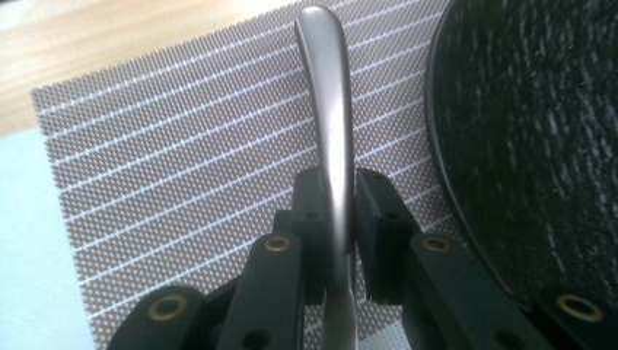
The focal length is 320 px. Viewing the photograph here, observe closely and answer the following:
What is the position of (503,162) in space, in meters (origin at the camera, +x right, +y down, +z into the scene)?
(0.075, -0.005, 0.122)

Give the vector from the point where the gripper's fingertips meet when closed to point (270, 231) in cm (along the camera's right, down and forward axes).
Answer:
(-2.5, 1.5, 1.2)

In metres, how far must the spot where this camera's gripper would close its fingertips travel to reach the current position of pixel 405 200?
0.04

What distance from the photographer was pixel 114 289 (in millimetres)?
117

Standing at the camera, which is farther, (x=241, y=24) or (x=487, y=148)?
(x=241, y=24)

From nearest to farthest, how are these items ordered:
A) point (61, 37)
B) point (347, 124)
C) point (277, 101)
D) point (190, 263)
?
point (347, 124), point (190, 263), point (277, 101), point (61, 37)

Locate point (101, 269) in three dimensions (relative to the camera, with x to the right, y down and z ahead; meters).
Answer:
(-0.079, 0.035, 0.119)

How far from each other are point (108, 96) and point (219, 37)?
57mm

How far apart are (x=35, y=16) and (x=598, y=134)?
281 mm

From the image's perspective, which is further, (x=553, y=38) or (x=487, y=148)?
(x=553, y=38)

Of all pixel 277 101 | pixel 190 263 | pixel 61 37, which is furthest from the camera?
pixel 61 37

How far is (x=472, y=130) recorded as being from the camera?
122 millimetres

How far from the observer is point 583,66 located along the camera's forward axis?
0.459 feet

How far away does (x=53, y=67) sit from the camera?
0.16 metres

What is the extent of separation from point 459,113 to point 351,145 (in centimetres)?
5.4

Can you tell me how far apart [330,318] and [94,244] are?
95 mm

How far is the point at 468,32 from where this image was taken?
13.1 cm

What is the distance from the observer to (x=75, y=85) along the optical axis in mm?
140

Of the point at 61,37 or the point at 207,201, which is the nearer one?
the point at 207,201

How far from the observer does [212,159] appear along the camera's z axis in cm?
13.3

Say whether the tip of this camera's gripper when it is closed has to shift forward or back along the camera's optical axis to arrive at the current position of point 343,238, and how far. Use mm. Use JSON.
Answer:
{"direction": "back", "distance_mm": 21}

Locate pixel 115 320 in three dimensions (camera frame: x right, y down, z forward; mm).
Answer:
(-71, 53, 114)

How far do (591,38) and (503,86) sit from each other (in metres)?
0.05

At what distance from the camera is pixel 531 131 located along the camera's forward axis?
0.13 metres

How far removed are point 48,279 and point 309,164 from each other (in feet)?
0.35

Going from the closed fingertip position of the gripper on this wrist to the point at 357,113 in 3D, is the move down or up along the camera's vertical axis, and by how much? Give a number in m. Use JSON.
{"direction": "up", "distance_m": 0.035}

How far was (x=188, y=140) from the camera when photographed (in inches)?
5.31
